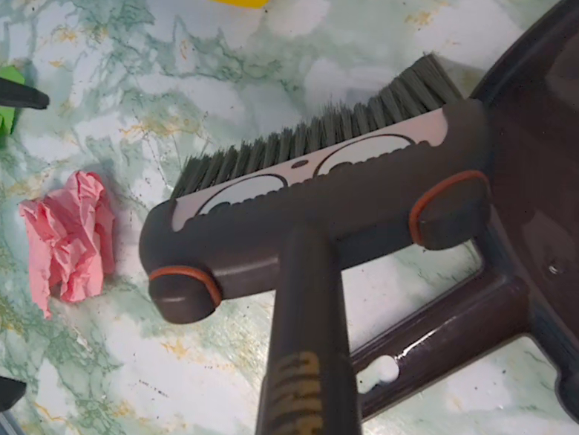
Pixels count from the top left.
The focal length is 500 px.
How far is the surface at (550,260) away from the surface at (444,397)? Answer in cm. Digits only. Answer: 7.9
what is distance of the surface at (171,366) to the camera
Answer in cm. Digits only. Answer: 33.3
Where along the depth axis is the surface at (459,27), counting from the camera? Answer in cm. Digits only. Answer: 23.5
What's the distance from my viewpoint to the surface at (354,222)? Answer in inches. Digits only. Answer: 6.3
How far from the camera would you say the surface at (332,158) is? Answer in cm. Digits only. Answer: 18.9
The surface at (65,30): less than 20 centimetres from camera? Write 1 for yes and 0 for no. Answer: 0
